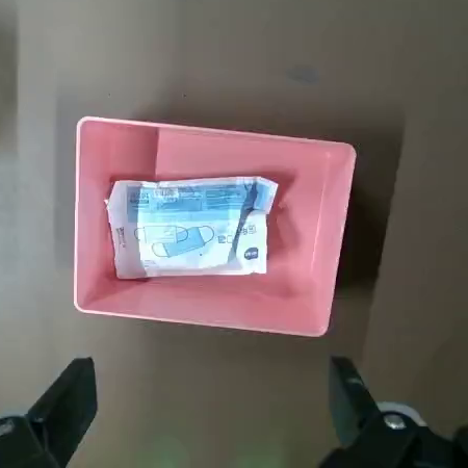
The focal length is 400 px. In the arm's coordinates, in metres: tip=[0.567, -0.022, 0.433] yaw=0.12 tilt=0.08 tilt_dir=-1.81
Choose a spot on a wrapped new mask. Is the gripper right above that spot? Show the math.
Wrapped new mask: pixel (191, 229)
Going straight down, the gripper lands at: (240, 205)
Error right in the picture ≈ -0.068 m
Error up in the picture ≈ -0.034 m
Picture right, in the arm's axes = (cos(yaw), sin(yaw)) = (cos(0.12), sin(0.12)) = (0.993, 0.120)
Picture up, in the arm's axes = (-sin(yaw), cos(yaw)) = (-0.120, 0.993)
Move = error right × picture right + error up × picture up = -0.068 × (0.993, 0.120) + (-0.034) × (-0.120, 0.993) = (-0.063, -0.042) m
Goal = tip + move = (0.567, -0.022) + (-0.063, -0.042) = (0.504, -0.064) m
Length of the move = √((-0.063)² + (-0.042)²) = 0.076 m
Lined up (within 0.02 m)? 0.076 ≥ 0.02, so no
